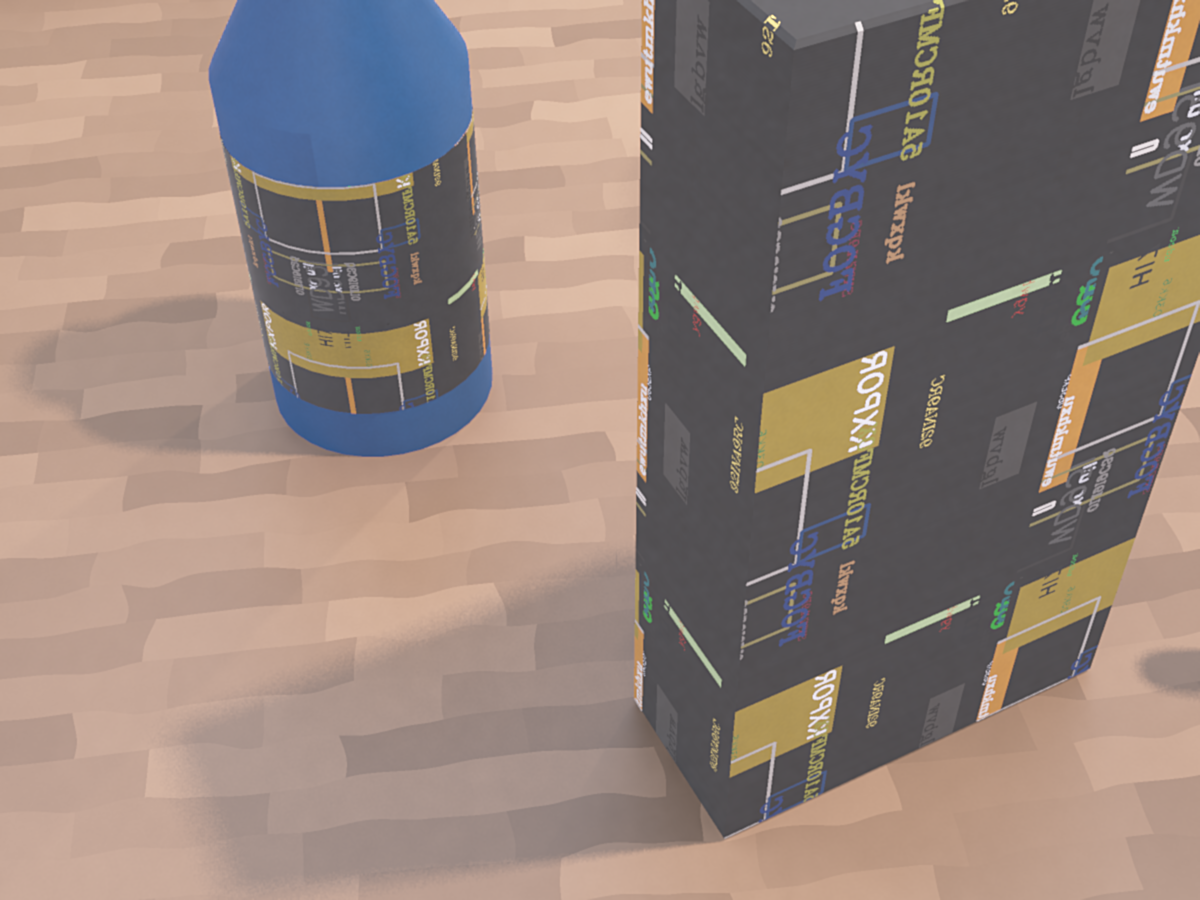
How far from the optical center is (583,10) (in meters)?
0.551

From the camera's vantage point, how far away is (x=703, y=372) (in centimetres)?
24.6

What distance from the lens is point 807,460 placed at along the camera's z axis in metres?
0.244

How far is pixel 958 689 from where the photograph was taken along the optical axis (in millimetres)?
319

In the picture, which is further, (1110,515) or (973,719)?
(973,719)

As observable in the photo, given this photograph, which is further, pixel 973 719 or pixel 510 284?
pixel 510 284

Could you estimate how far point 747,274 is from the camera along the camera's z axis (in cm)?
22.0

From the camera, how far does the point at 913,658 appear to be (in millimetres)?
302

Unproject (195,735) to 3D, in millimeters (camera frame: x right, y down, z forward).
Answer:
(-86, 61, 333)

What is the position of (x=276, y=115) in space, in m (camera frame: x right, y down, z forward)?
(-0.068, -0.070, 0.327)

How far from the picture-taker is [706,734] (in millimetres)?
302

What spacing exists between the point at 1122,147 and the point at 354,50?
0.162 m

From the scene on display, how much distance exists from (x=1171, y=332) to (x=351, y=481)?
0.201 meters

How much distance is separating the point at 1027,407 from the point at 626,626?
0.121m

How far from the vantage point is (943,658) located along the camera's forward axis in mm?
308

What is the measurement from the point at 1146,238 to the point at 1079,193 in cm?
2.2

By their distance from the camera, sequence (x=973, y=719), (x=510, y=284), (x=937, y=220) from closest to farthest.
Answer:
(x=937, y=220)
(x=973, y=719)
(x=510, y=284)

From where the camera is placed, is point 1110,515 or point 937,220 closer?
point 937,220

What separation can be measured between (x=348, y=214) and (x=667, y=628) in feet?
0.380

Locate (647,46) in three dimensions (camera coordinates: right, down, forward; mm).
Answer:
(7, -58, 225)

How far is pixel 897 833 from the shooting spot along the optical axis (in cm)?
31.5

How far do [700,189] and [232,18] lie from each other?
0.505ft

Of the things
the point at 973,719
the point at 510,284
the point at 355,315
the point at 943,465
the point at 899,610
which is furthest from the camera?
the point at 510,284
